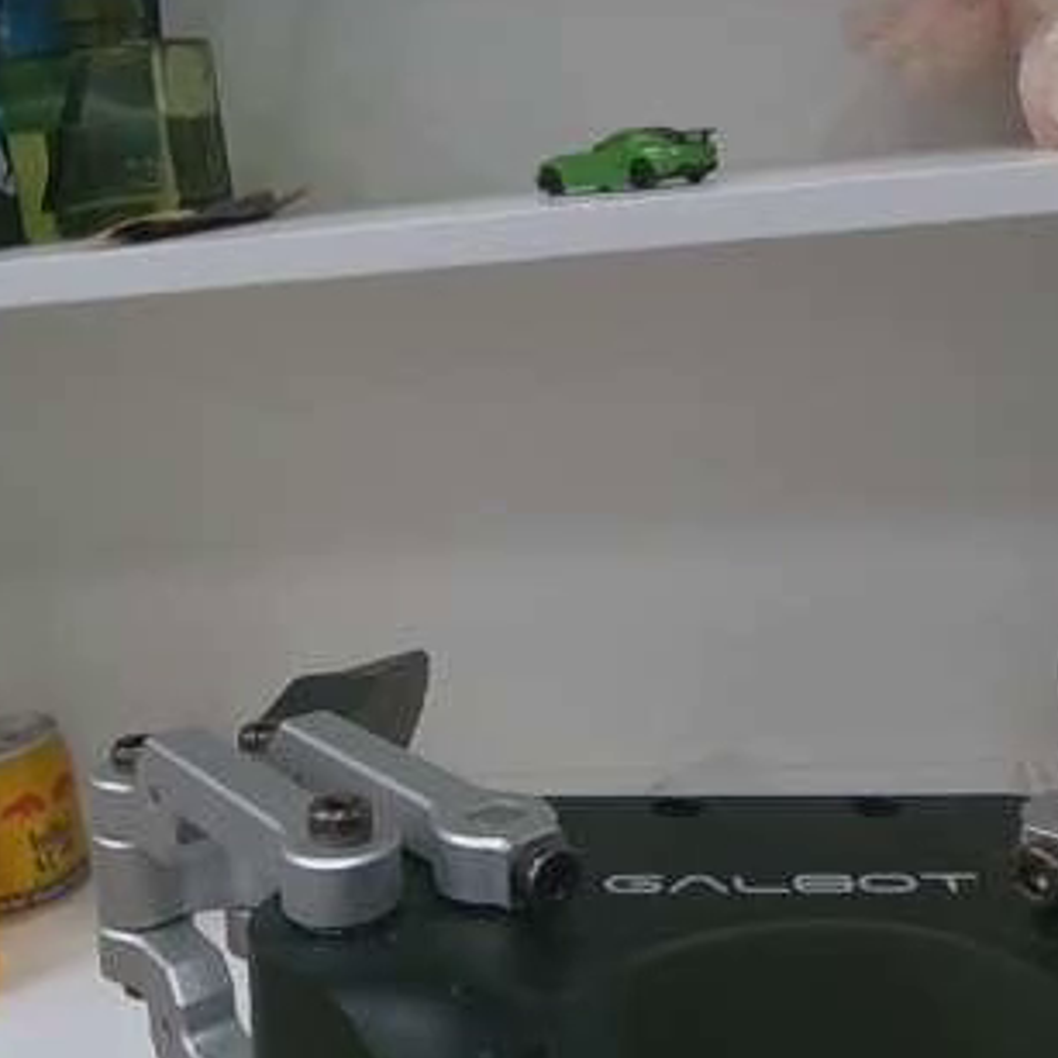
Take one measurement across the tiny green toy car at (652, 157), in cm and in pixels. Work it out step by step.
True size ≈ 7.9 cm
Edges: (537, 171), (719, 150)
Size in pixels = √((719 - 537)² + (171 - 150)²) = 183 px
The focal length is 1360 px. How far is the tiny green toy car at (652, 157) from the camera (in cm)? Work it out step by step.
Depth = focal length × true size / size in pixels = 1360 × 7.9 / 183 = 58.7 cm
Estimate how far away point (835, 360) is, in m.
0.724
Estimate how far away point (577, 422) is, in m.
0.752
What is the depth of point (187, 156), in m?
0.631
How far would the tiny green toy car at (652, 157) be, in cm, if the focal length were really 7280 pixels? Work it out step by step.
Depth = focal length × true size / size in pixels = 7280 × 7.9 / 183 = 314.3 cm
